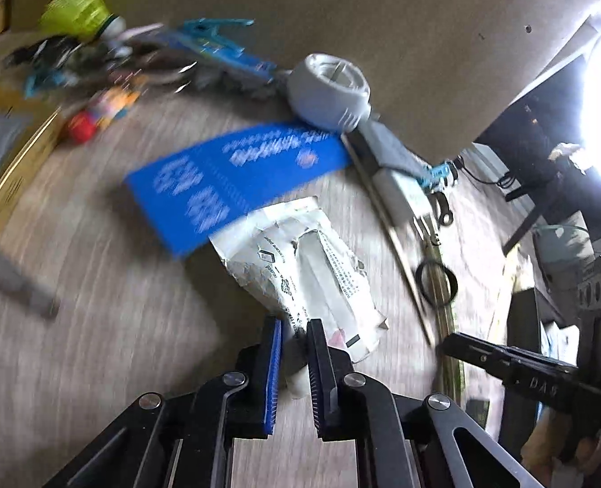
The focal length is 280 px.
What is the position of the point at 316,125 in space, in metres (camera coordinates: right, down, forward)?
(0.012, -0.084, 0.184)

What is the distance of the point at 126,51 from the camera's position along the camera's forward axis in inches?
4.70

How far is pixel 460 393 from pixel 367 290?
5.26 inches

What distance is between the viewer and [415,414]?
61mm

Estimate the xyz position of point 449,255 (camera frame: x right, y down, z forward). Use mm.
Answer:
(133, 9, 222)

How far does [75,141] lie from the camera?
0.11 metres

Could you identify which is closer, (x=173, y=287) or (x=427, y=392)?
(x=173, y=287)

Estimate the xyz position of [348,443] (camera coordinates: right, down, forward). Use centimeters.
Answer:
(2.7, 10.7, 12.0)

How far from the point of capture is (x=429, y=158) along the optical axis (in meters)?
0.27

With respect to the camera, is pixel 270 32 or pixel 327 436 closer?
pixel 327 436

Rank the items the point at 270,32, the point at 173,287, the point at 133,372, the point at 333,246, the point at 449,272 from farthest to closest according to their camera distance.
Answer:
the point at 449,272 > the point at 270,32 > the point at 333,246 > the point at 173,287 > the point at 133,372

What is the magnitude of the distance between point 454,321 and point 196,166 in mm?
213

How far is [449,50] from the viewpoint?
168mm

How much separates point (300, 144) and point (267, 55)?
3.73 inches

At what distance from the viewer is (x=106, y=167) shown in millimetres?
112

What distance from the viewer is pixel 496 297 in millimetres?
251

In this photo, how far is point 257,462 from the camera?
9.7 centimetres

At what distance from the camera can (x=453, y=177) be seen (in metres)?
0.25

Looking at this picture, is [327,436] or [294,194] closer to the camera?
[327,436]

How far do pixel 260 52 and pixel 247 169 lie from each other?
0.12m

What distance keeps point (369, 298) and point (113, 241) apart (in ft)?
0.43

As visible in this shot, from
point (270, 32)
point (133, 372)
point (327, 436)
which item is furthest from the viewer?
point (270, 32)

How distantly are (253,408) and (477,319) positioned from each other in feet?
0.77
